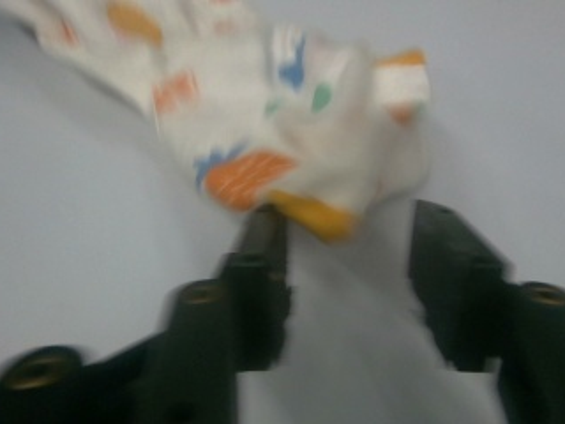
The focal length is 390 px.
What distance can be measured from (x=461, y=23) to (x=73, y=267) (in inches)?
10.66

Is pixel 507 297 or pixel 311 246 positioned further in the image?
pixel 311 246

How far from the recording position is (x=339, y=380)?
5.66 inches

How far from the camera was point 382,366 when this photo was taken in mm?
145

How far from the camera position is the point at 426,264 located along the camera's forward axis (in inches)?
3.46

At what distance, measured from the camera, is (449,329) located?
0.076 meters

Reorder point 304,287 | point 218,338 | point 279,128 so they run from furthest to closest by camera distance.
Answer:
point 304,287 > point 279,128 > point 218,338

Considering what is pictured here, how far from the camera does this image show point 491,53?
230 mm

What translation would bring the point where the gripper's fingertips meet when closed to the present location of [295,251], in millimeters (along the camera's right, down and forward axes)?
(-11, 11, 62)

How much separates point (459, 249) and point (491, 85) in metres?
0.186

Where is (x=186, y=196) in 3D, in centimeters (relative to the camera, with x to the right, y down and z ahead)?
(-4.7, -0.7, 19.3)

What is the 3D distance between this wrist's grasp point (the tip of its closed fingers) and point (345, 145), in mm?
29

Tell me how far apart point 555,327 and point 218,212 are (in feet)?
0.492

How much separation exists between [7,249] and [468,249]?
0.200m

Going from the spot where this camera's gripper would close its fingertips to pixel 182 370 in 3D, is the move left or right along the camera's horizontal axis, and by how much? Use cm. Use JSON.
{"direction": "left", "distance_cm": 3.2}

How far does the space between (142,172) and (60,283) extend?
6.4 centimetres

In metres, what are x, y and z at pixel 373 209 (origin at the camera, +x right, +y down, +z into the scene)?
(0.043, -0.001, 0.180)

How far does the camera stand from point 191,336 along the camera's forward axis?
0.062 meters

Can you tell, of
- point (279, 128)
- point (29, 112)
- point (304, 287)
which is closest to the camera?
point (279, 128)

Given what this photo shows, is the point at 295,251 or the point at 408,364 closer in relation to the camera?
the point at 408,364

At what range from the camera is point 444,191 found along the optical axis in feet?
0.596

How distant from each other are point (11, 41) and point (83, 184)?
5.70 inches

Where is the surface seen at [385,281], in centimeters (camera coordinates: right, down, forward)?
(4.4, 3.0, 16.2)

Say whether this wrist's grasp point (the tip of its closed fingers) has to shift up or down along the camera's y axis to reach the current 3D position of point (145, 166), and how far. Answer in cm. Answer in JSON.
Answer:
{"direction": "up", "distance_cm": 3.0}

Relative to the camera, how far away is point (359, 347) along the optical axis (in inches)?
5.87

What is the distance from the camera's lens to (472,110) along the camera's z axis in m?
0.207

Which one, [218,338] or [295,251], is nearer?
[218,338]
